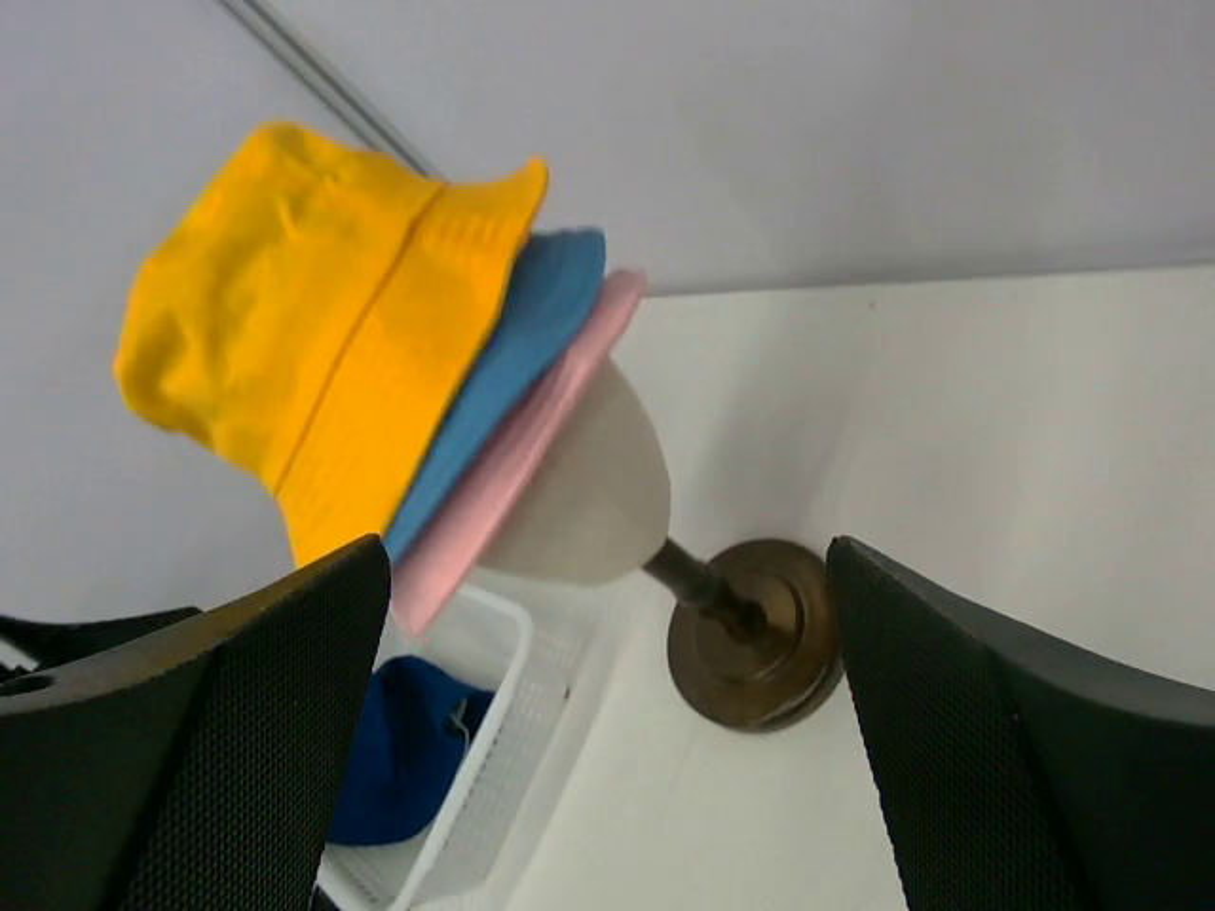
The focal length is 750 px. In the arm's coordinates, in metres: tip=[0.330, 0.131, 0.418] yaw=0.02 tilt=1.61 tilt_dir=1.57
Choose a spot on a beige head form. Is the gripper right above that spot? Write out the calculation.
Beige head form: at (585, 496)
Going straight down, the gripper lands at: (1058, 897)
Error right in the image: about -0.085 m
Error up in the image: about 0.116 m
Image right, in the arm's axes = (cos(yaw), sin(yaw)) = (cos(0.02), sin(0.02)) = (1.000, 0.020)
Image up, in the arm's axes = (-sin(yaw), cos(yaw)) = (-0.020, 1.000)
Move = error right * image right + error up * image up = -0.085 * (1.000, 0.020) + 0.116 * (-0.020, 1.000) = (-0.087, 0.114) m
Goal = tip + move = (0.330, 0.131) + (-0.087, 0.114) = (0.243, 0.245) m
Distance to move = sqrt((-0.087)^2 + 0.114^2) = 0.143 m
Lined up (within 0.02 m)? 0.143 >= 0.02, so no
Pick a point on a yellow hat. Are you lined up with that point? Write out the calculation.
Yellow hat: at (302, 312)
Going straight down, the gripper lands at: (1058, 897)
Error right in the image: about -0.127 m
Error up in the image: about 0.144 m
Image right, in the arm's axes = (cos(yaw), sin(yaw)) = (cos(0.02), sin(0.02)) = (1.000, 0.020)
Image up, in the arm's axes = (-sin(yaw), cos(yaw)) = (-0.020, 1.000)
Move = error right * image right + error up * image up = -0.127 * (1.000, 0.020) + 0.144 * (-0.020, 1.000) = (-0.130, 0.141) m
Goal = tip + move = (0.330, 0.131) + (-0.130, 0.141) = (0.200, 0.272) m
Distance to move = sqrt((-0.130)^2 + 0.141^2) = 0.192 m
Lined up (within 0.02 m)? 0.192 >= 0.02, so no
